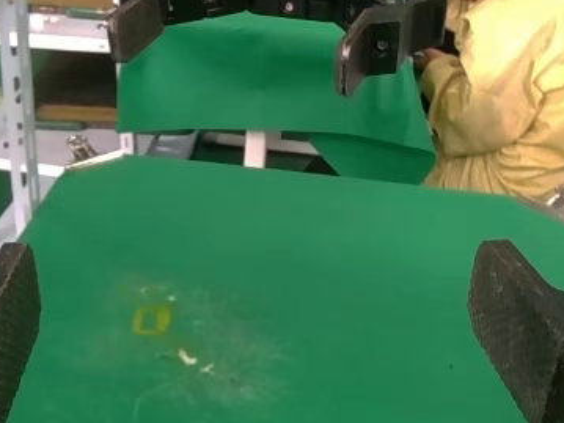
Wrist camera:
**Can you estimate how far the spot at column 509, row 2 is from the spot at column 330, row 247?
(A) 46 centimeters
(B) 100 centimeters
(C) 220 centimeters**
(B)

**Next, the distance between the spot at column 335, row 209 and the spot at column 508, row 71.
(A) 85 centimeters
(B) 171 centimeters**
(A)

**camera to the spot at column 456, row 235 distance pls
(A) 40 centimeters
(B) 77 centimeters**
(B)

